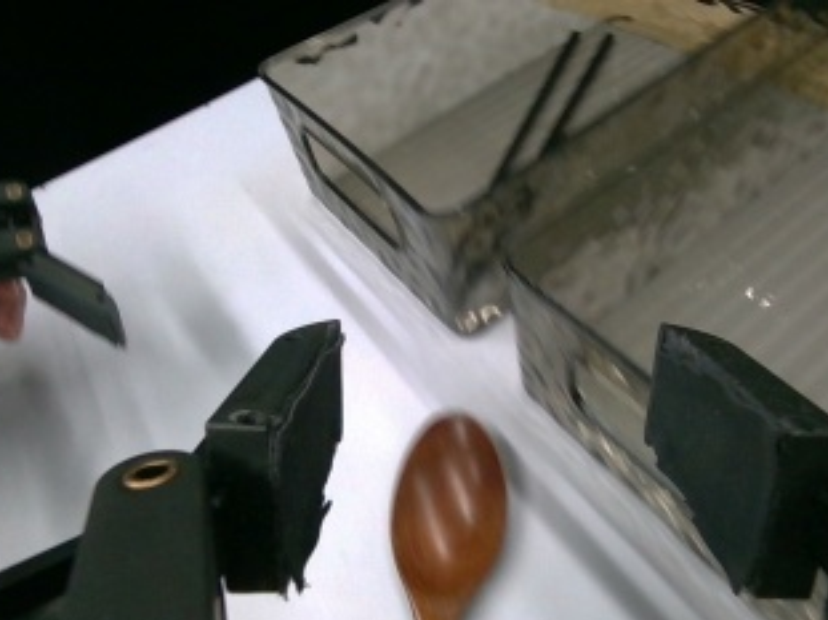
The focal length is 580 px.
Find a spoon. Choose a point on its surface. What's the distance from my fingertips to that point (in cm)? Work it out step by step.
Where the fingertips would meet: pixel (484, 352), depth ≈ 11.2 cm
Spoon: pixel (448, 504), depth ≈ 19.9 cm
Forward = object depth − fingertip depth = 19.9 − 11.2 = 8.7 cm
Right of the fingertips ≈ -0.5 cm
Down from the fingertips ≈ 5.7 cm
Total distance = √(forward² + right² + down²) = √(8.7² + (-0.5)² + 5.7²) = 10.4 cm
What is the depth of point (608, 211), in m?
0.203
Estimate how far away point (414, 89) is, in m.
0.346
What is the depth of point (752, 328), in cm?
23.7
